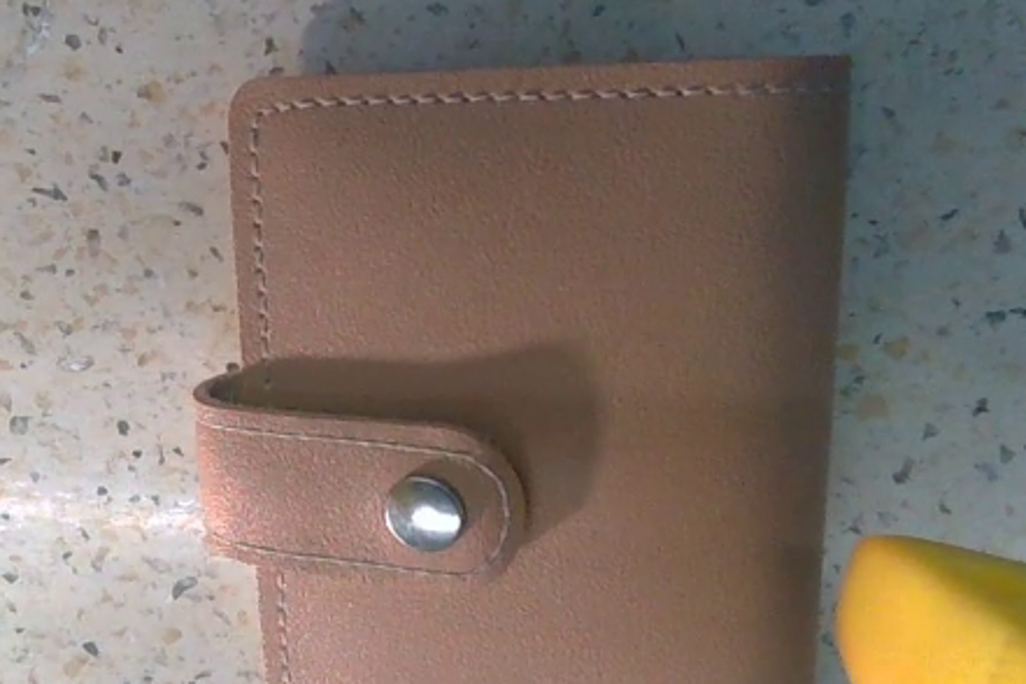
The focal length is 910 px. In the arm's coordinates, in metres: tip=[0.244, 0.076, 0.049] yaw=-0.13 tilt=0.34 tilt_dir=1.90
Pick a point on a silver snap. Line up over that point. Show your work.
Silver snap: pixel (426, 510)
Spot straight below the gripper: (423, 516)
Offset right in the image ≈ 0.001 m
Offset up in the image ≈ 0.001 m
Image right, in the arm's axes = (cos(yaw), sin(yaw)) = (cos(-0.13), sin(-0.13)) = (0.992, -0.130)
Image up, in the arm's axes = (-sin(yaw), cos(yaw)) = (0.130, 0.992)
Move = offset right × image right + offset up × image up = 0.001 × (0.992, -0.130) + 0.001 × (0.130, 0.992) = (0.001, 0.001) m
Target = tip + move = (0.244, 0.076) + (0.001, 0.001) = (0.245, 0.077) m
Length of the move = √(0.001² + 0.001²) = 0.001 m
Lined up to begin with (within 0.02 m)? 0.001 < 0.02, so yes
